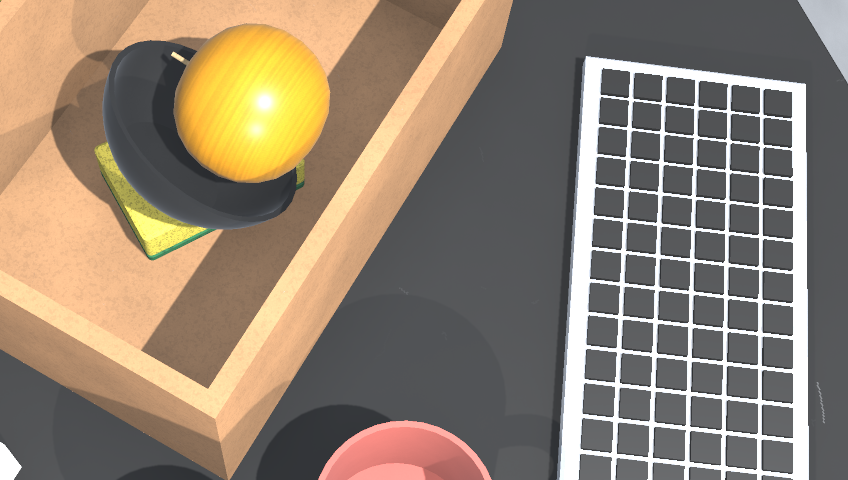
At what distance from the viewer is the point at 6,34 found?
69.0 cm

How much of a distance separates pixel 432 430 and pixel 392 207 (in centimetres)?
14.8

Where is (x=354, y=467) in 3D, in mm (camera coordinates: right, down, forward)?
(-35, 114, 715)

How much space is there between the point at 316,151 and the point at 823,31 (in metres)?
0.544

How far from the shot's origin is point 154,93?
0.743 m

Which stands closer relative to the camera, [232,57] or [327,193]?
[232,57]

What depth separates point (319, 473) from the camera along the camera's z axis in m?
0.734

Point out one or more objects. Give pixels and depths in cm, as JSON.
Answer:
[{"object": "keyboard", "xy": [687, 278], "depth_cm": 77.4}]

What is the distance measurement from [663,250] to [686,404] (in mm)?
87

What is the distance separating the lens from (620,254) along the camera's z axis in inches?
30.57

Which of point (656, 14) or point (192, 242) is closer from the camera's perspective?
point (192, 242)

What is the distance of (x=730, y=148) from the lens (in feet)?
2.659

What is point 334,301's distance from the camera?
750 millimetres

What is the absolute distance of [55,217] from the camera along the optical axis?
2.540 feet

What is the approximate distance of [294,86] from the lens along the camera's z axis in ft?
2.258

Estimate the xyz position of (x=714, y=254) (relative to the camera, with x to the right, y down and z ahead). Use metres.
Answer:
(0.159, 0.008, 0.781)

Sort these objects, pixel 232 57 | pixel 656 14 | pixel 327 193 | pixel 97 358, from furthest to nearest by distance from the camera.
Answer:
pixel 656 14 → pixel 327 193 → pixel 232 57 → pixel 97 358

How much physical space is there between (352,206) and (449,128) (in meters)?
0.166
